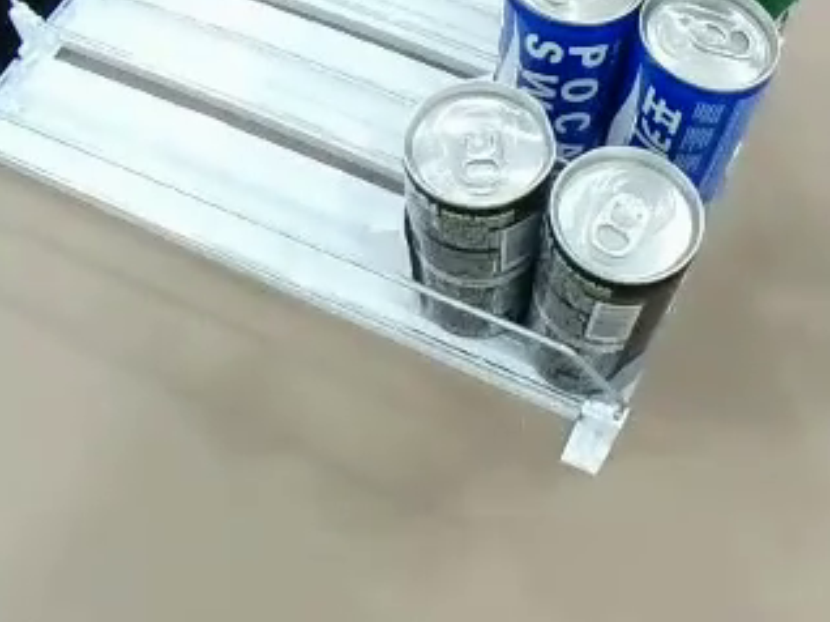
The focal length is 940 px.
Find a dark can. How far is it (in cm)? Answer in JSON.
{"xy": [622, 215], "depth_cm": 30.5}
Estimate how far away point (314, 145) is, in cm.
44.1
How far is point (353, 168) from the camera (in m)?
0.441
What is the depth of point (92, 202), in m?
0.418
